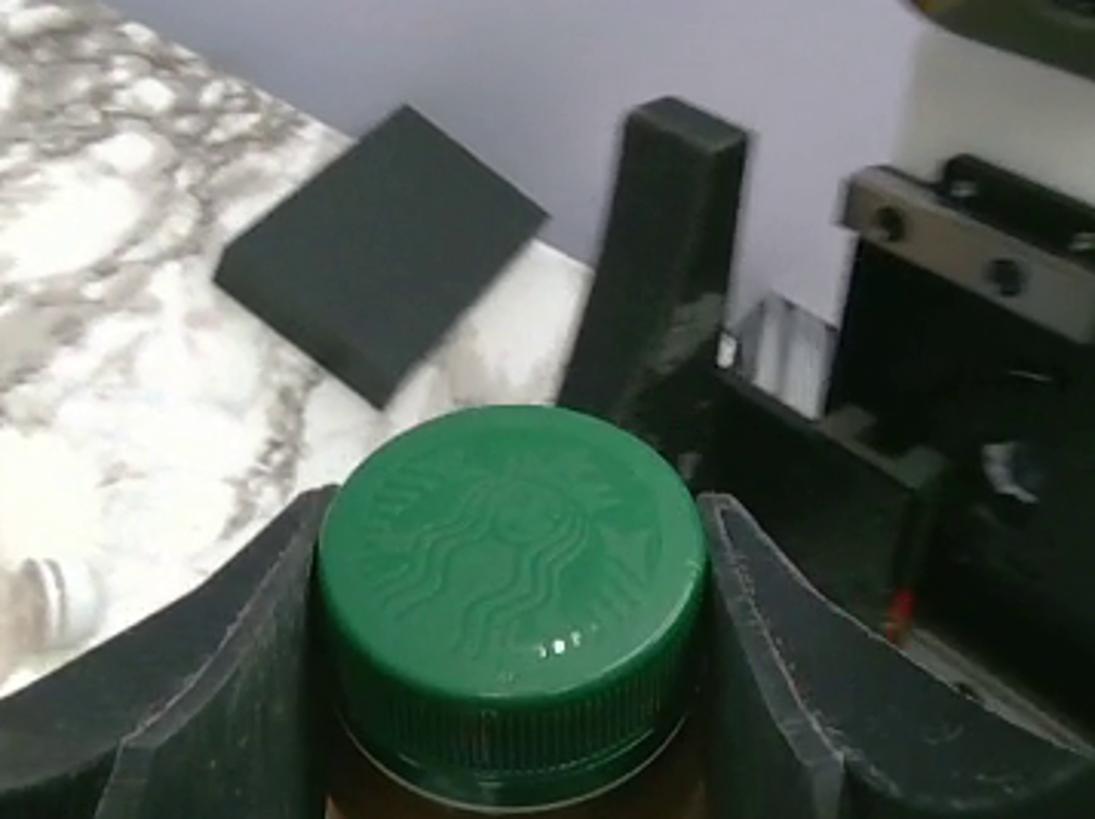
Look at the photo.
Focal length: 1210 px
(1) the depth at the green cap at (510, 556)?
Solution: approx. 0.121 m
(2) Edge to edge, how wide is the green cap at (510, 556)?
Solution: approx. 0.037 m
